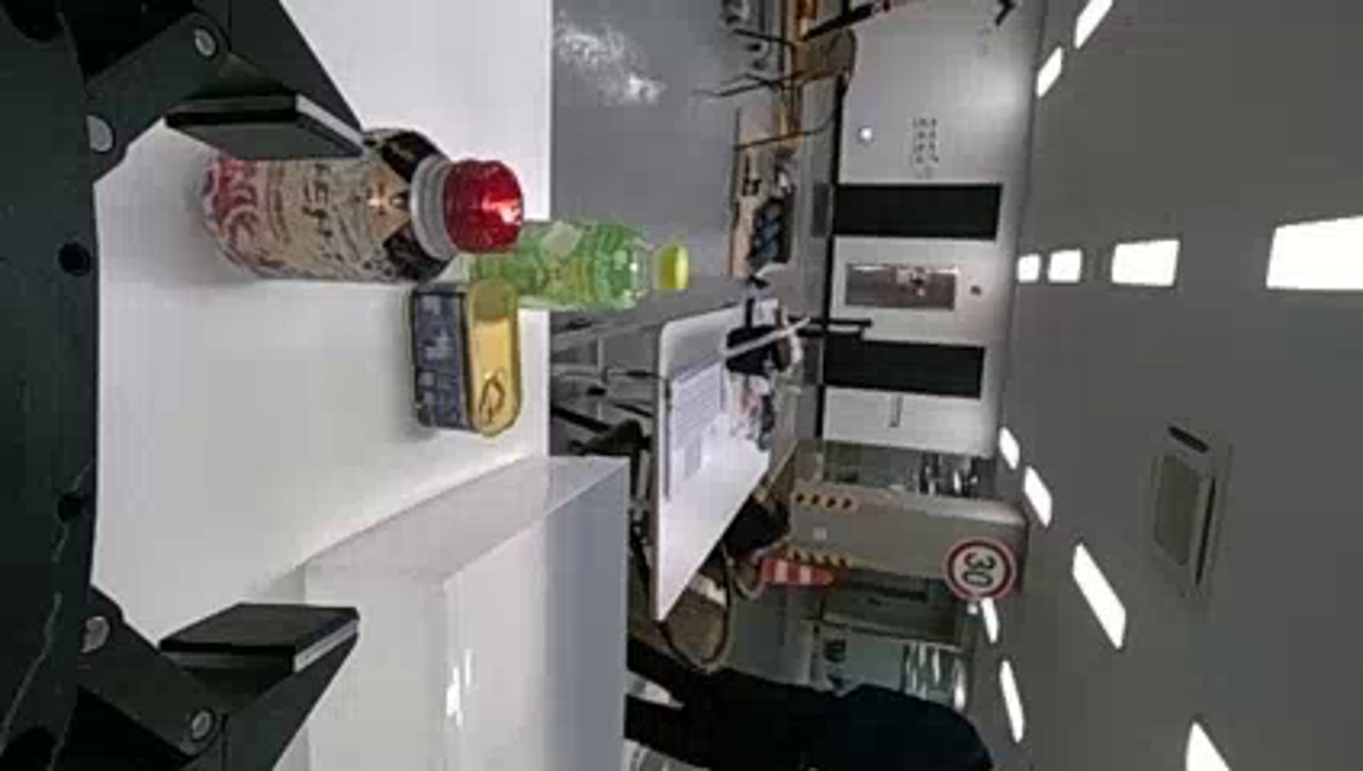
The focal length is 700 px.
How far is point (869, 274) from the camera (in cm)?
746.7
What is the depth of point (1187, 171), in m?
3.991
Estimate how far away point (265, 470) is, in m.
0.336
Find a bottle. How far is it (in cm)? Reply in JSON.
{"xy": [371, 216], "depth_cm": 26.7}
